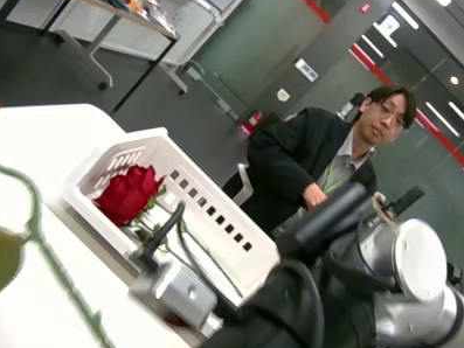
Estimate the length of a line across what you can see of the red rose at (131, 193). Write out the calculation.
Real size ≈ 8.1 cm
Endpoints: (113, 175), (147, 208)
Size in the image = √((147 - 113)² + (208 - 175)²) = 47 px
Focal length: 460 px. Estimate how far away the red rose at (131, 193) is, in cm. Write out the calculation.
Depth = focal length × real size / size in the image = 460 × 8.1 / 47 = 79.3 cm
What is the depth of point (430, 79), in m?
4.89
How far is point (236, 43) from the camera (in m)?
5.42
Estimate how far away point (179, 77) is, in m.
5.46
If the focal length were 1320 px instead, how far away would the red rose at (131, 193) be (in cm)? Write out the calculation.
Depth = focal length × real size / size in the image = 1320 × 8.1 / 47 = 227.5 cm
